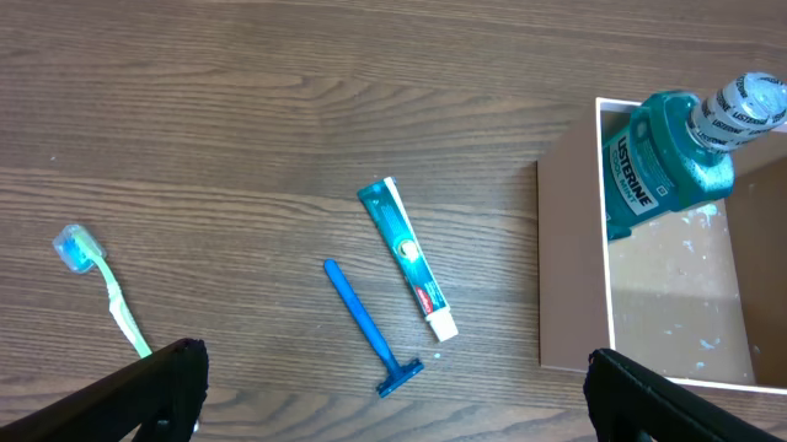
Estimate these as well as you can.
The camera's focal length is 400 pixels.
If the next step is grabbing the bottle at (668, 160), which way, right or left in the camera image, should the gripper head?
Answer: Right.
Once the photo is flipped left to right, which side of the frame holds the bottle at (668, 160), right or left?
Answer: Left.
